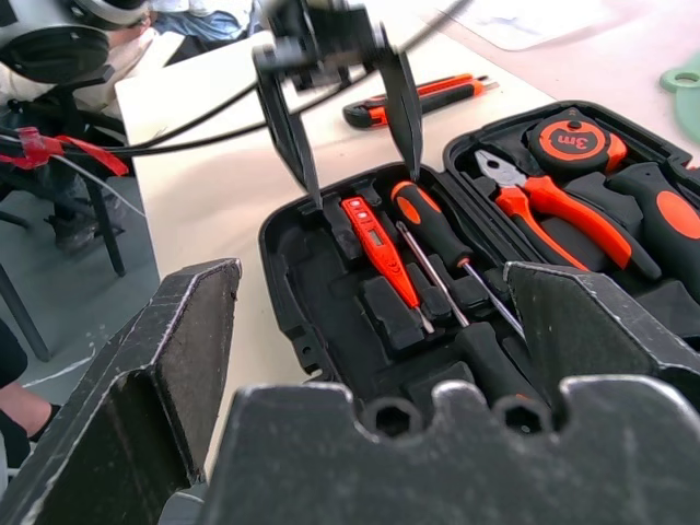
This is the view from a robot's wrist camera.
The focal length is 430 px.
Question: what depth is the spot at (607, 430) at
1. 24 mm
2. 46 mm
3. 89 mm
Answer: 2

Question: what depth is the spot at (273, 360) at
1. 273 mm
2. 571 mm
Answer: 1

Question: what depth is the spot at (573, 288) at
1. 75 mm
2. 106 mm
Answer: 1

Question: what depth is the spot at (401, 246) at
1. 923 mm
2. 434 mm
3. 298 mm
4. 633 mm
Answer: 3

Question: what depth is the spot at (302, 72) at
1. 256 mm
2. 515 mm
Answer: 1

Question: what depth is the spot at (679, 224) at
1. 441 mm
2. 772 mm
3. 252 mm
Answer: 3

